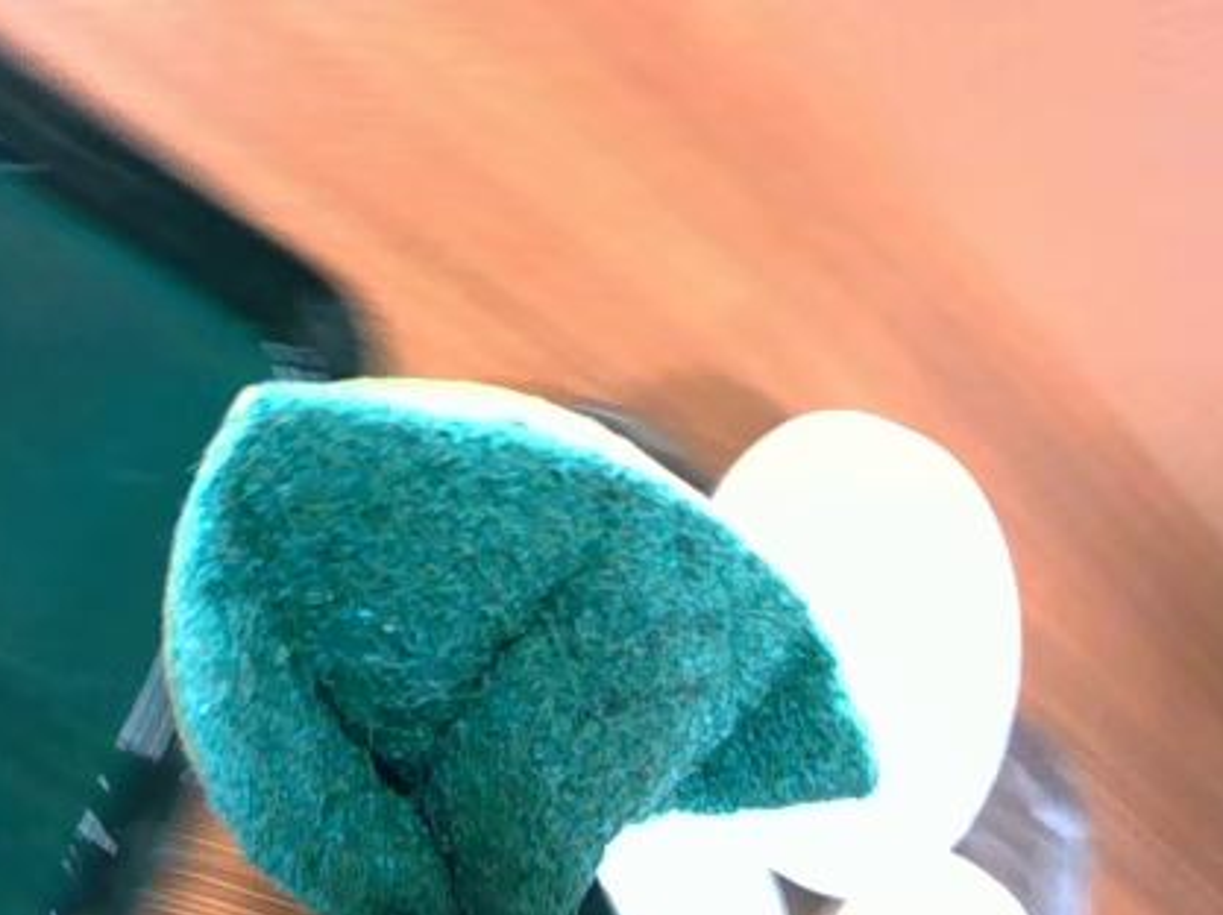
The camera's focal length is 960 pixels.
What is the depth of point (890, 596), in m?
0.416
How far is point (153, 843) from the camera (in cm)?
24.5
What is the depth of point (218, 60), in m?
0.289
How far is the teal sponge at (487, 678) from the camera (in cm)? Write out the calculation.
True size ≈ 4.8 cm
Opposite edges: (271, 385), (607, 841)
Apparent size = √((607 − 271)² + (841 − 385)²) = 566 px
Distance = focal length × true size ÷ apparent size = 960 × 4.8 ÷ 566 = 8.1 cm
